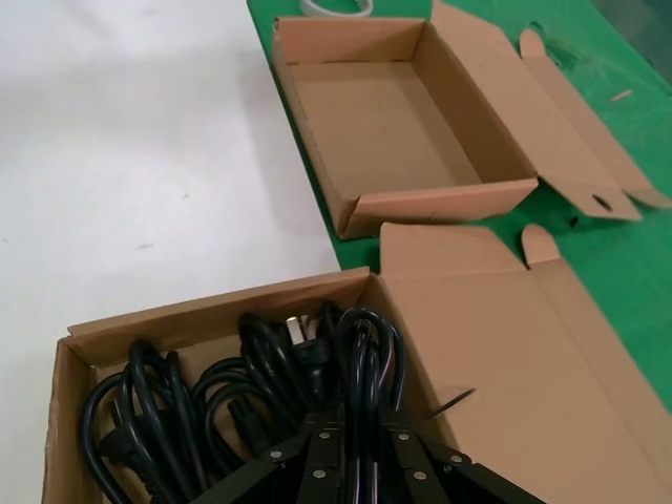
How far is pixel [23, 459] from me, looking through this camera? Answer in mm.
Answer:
226
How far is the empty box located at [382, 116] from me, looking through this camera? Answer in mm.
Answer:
443
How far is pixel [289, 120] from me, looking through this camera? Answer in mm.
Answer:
409
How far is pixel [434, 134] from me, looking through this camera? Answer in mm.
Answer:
447
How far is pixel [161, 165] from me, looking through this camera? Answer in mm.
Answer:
348
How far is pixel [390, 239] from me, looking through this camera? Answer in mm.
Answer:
304
